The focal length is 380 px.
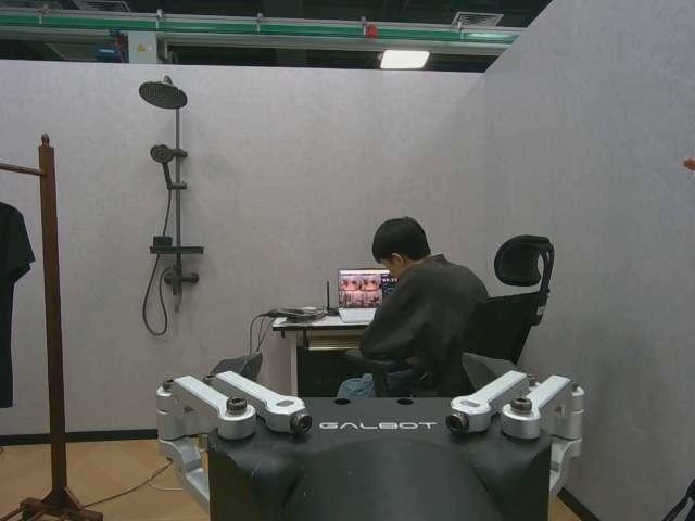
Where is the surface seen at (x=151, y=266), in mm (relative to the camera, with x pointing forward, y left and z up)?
(2022, 1051, -120)

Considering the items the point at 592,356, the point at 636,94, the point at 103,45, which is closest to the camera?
the point at 636,94

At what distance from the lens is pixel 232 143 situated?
2.062m

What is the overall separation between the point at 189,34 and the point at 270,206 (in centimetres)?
218.3

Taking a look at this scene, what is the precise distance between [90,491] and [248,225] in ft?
4.572

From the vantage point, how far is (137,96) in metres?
1.991

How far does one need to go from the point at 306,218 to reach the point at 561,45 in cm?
143.6

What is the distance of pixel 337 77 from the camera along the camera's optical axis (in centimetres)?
211.2

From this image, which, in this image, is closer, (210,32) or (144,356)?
(144,356)

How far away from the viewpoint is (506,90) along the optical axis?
201.5 cm

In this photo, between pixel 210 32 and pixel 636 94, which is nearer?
pixel 636 94

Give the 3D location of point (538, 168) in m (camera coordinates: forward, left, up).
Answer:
(1.734, -0.887, 0.350)

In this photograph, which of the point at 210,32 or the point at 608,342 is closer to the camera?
the point at 608,342

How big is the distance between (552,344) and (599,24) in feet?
4.150

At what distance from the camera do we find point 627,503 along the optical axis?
123.5 cm

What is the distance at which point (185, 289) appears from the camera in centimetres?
204.4

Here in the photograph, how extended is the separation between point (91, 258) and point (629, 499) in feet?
8.286

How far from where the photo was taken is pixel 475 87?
2254 millimetres

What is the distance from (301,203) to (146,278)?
3.059 ft

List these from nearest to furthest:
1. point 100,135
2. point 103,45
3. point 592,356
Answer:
1. point 592,356
2. point 100,135
3. point 103,45

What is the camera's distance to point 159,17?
10.062 ft

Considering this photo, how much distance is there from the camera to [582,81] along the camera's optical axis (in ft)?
4.752

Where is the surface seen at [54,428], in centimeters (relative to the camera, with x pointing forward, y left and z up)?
(143.5, 112.9, -71.5)
